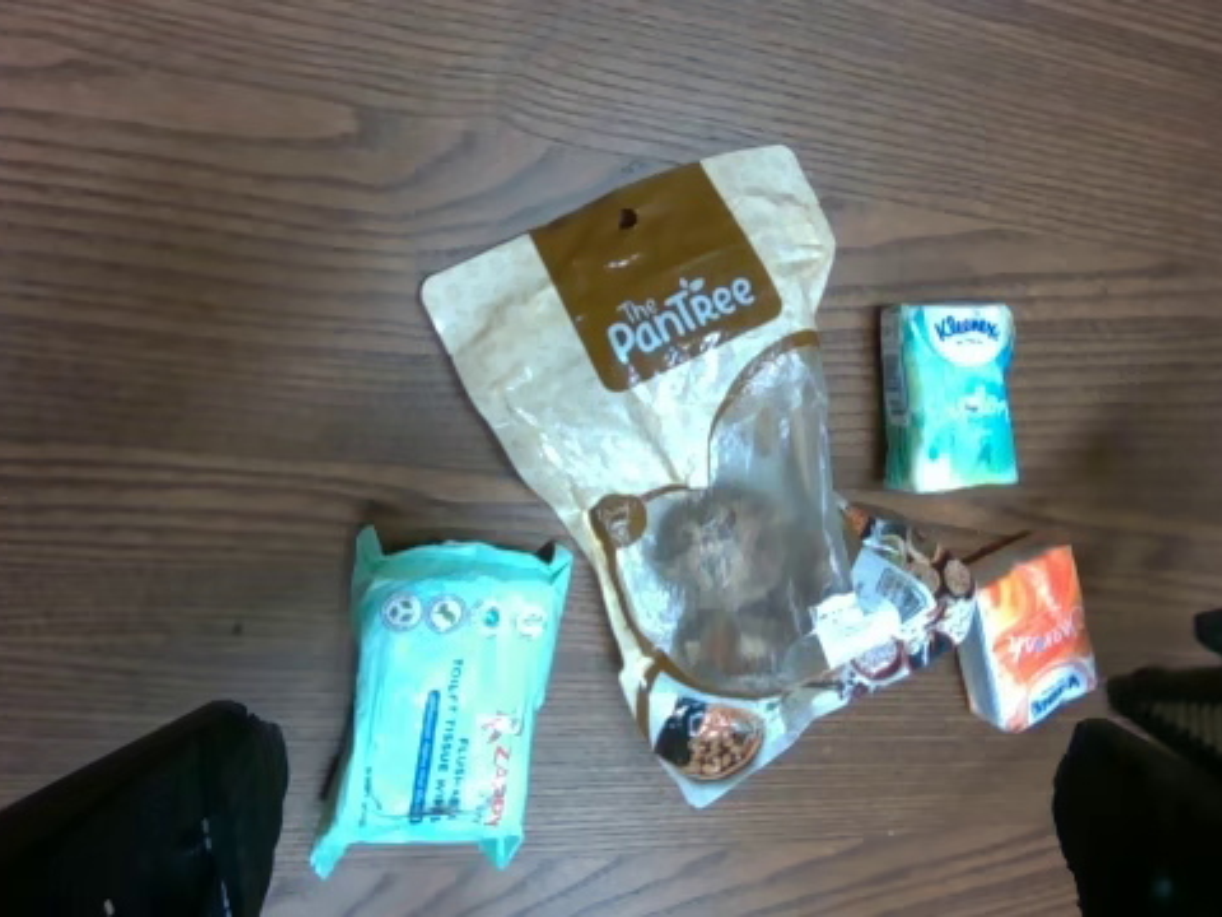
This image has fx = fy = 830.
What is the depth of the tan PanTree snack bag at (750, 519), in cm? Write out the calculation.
Real span ≈ 21.1 cm
Edges: (596, 201), (839, 703)
Span in the image = √((839 - 596)² + (703 - 201)²) = 558 px
Distance = focal length × real span / span in the image = 830 × 21.1 / 558 = 31.4 cm
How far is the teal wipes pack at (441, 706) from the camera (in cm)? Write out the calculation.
Real span ≈ 10.8 cm
Edges: (422, 841), (465, 543)
Span in the image = √((465 - 422)² + (841 - 543)²) = 301 px
Distance = focal length × real span / span in the image = 830 × 10.8 / 301 = 29.8 cm
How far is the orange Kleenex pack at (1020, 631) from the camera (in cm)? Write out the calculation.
Real span ≈ 7.7 cm
Edges: (1004, 547), (1038, 720)
Span in the image = √((1038 - 1004)² + (720 - 547)²) = 176 px
Distance = focal length × real span / span in the image = 830 × 7.7 / 176 = 36.3 cm
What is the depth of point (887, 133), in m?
0.336
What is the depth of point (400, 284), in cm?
29.2
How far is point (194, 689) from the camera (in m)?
0.293
